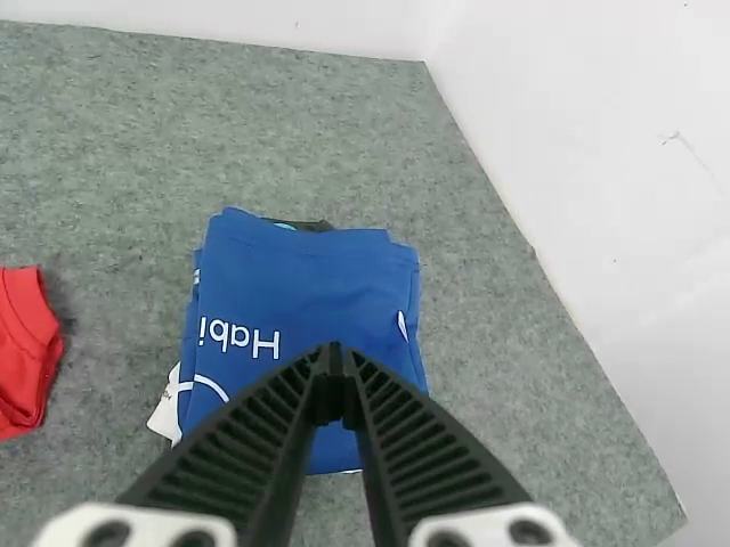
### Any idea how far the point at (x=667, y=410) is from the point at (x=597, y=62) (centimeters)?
33.6 cm

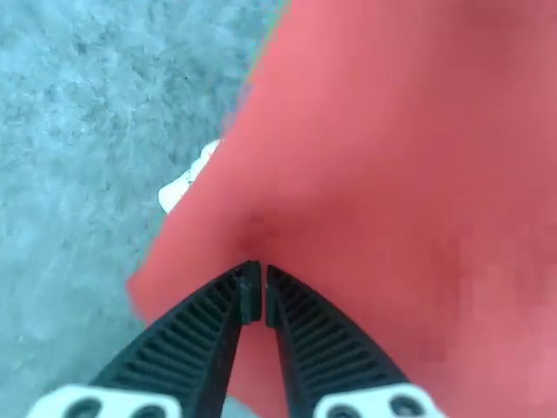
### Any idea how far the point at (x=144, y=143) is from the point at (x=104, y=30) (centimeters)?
4.5 cm

